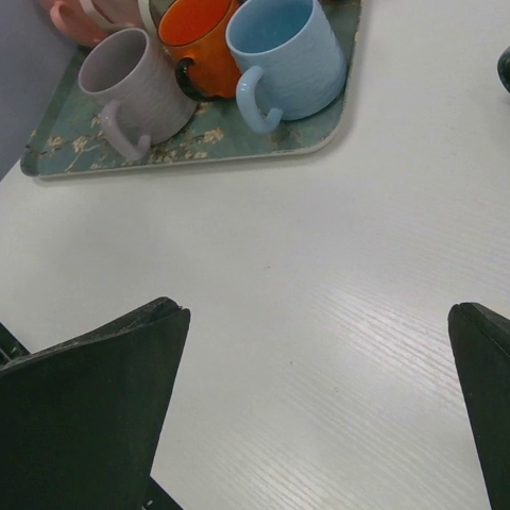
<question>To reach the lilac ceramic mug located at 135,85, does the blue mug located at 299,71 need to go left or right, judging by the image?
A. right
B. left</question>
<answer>B</answer>
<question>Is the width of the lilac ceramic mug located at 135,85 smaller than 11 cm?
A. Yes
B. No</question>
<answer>A</answer>
